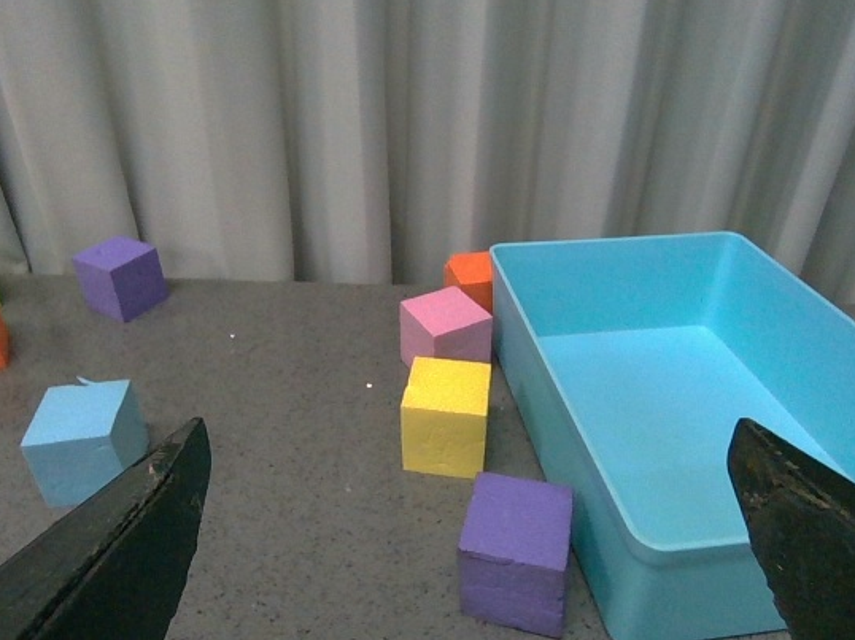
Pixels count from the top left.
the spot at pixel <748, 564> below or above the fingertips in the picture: below
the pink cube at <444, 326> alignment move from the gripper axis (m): 0.023 to the right; 0.208 down
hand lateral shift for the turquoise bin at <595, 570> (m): 0.099 to the right
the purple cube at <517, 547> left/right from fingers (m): 0.051 to the right
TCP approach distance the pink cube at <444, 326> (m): 0.352
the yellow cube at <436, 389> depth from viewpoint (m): 0.435
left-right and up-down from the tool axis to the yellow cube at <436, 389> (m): 0.013 to the right; 0.205 down
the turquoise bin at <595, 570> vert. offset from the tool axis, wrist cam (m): 0.242 down
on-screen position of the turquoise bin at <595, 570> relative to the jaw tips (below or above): below
